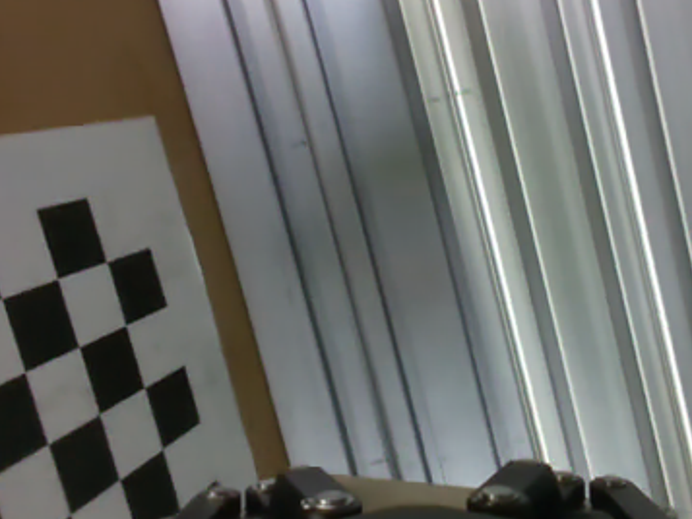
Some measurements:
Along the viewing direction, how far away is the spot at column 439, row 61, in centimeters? 45.1 centimeters
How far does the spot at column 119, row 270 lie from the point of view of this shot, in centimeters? 40.0 centimeters
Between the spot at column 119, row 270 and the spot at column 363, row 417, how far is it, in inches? 6.3 inches
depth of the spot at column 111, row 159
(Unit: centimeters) 40.9 centimeters
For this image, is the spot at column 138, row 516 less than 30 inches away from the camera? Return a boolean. true
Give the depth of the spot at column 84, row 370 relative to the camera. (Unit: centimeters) 37.3 centimeters
